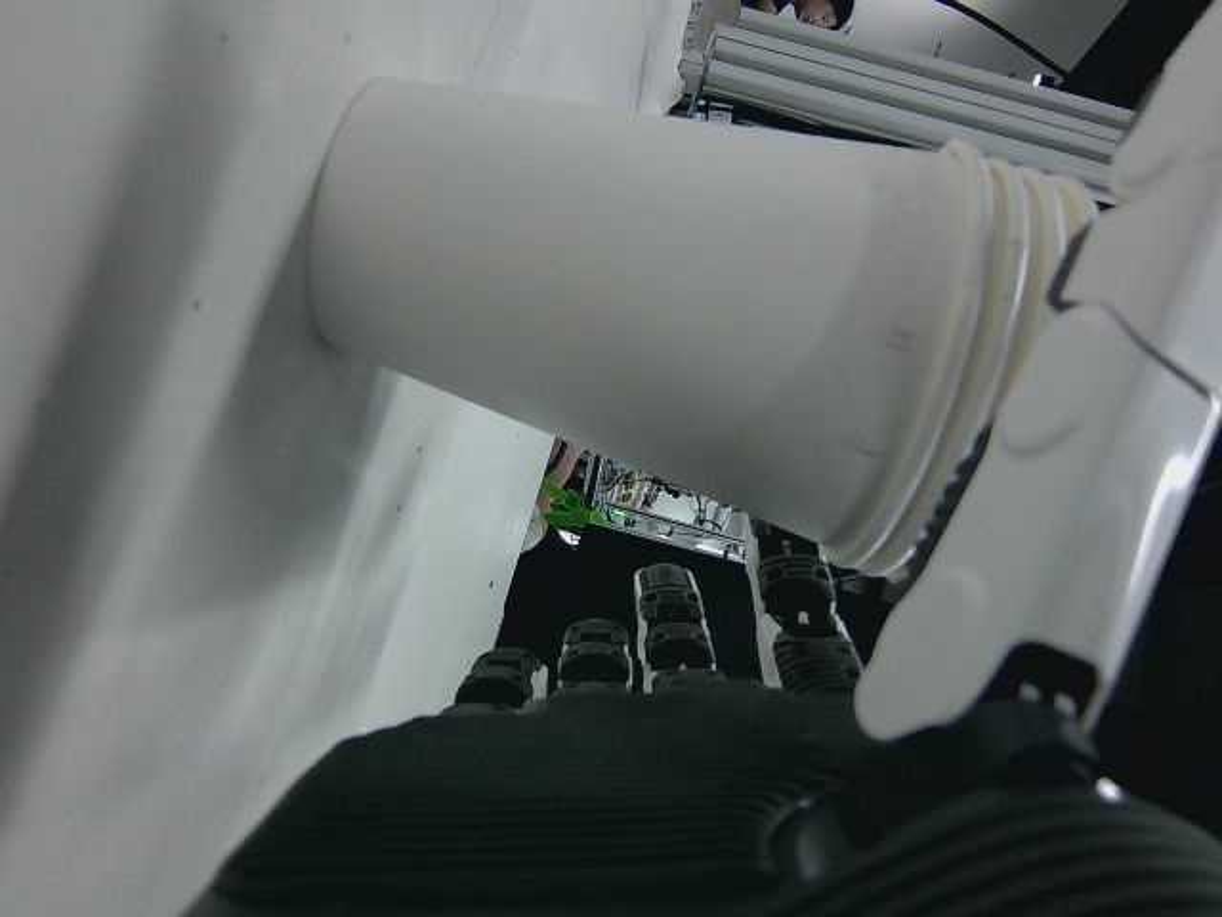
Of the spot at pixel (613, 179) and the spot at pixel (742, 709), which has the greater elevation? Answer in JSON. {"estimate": "spot at pixel (742, 709)"}
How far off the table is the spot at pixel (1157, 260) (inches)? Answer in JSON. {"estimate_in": 4.6}
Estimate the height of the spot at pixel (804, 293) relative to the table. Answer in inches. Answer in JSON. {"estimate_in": 3.4}
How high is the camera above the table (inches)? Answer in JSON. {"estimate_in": 2.9}
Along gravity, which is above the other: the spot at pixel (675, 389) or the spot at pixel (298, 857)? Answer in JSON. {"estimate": "spot at pixel (675, 389)"}
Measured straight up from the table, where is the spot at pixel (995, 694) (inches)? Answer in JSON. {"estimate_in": 4.2}
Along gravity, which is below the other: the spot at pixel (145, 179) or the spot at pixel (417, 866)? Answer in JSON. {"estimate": "spot at pixel (145, 179)"}
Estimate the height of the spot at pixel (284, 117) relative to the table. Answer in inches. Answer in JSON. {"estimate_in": 0.0}
